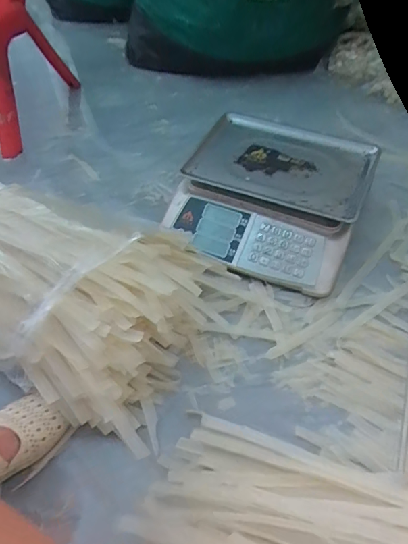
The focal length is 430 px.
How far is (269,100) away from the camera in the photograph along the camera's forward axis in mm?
1212

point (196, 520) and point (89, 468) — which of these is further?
point (89, 468)

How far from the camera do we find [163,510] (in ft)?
1.70

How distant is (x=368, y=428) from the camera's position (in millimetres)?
610

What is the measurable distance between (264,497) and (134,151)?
836 mm

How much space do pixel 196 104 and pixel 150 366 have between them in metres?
0.77

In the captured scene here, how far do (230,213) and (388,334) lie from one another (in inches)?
13.50

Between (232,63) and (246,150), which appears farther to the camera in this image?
(232,63)

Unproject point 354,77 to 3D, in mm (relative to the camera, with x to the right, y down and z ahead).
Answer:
(417, -537, 1193)

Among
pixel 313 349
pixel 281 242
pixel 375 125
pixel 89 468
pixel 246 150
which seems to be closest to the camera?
pixel 89 468

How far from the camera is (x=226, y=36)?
1.15m

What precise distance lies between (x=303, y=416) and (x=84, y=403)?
1.021 feet

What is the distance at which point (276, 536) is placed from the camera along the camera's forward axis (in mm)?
480

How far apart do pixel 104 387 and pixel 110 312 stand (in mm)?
99

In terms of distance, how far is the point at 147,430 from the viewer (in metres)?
0.62

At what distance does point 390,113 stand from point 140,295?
2.988 feet

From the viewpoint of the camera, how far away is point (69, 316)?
0.57 m

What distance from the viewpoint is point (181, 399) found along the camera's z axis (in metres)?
0.65

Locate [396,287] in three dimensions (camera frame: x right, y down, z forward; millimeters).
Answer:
(335, 28, 751)

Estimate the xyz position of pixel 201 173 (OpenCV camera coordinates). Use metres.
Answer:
(-0.005, -0.191, 0.839)

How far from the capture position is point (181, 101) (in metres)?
1.14

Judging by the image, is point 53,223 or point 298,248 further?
point 298,248

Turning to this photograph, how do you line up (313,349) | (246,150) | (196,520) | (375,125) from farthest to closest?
1. (375,125)
2. (246,150)
3. (313,349)
4. (196,520)
